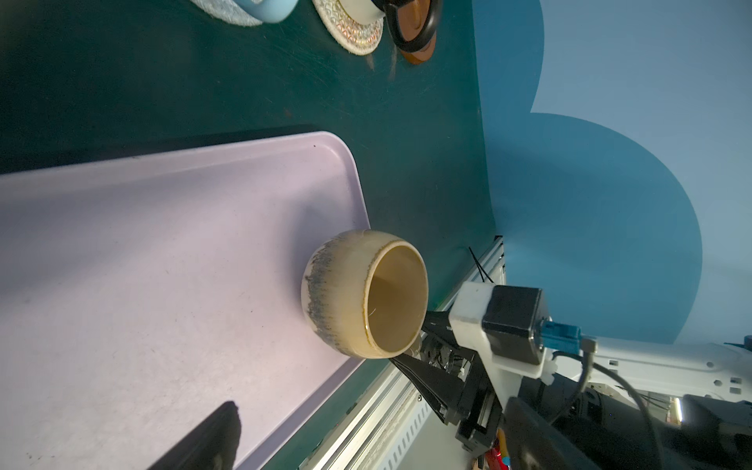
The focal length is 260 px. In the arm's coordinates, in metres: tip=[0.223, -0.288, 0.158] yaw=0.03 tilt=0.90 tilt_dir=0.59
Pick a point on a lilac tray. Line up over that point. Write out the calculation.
Lilac tray: at (163, 244)
Spot straight below the gripper: (222, 324)
Gap right in the image ≈ -0.033 m
Gap up in the image ≈ 0.055 m
Image right, in the arm's axes = (cos(yaw), sin(yaw)) = (cos(0.03), sin(0.03)) = (1.000, 0.030)
Image up, in the arm's axes = (-sin(yaw), cos(yaw)) = (-0.030, 1.000)
Move = gap right · image right + gap up · image up = -0.033 · (1.000, 0.030) + 0.055 · (-0.030, 1.000) = (-0.035, 0.054) m
Goal = tip + move = (0.223, -0.288) + (-0.035, 0.054) = (0.188, -0.234) m
Distance to move = √((-0.035)² + 0.054²) = 0.064 m
Lined up already (within 0.02 m)? 0.064 ≥ 0.02, so no
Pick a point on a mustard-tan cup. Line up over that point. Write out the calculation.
Mustard-tan cup: at (357, 293)
Spot straight below the gripper: (222, 324)
Gap right in the image ≈ 0.056 m
Gap up in the image ≈ 0.023 m
Image right, in the arm's axes = (cos(yaw), sin(yaw)) = (cos(0.03), sin(0.03)) = (1.000, 0.030)
Image up, in the arm's axes = (-sin(yaw), cos(yaw)) = (-0.030, 1.000)
Move = gap right · image right + gap up · image up = 0.056 · (1.000, 0.030) + 0.023 · (-0.030, 1.000) = (0.055, 0.025) m
Goal = tip + move = (0.223, -0.288) + (0.055, 0.025) = (0.278, -0.263) m
Distance to move = √(0.055² + 0.025²) = 0.060 m
Lined up already (within 0.02 m)? 0.060 ≥ 0.02, so no
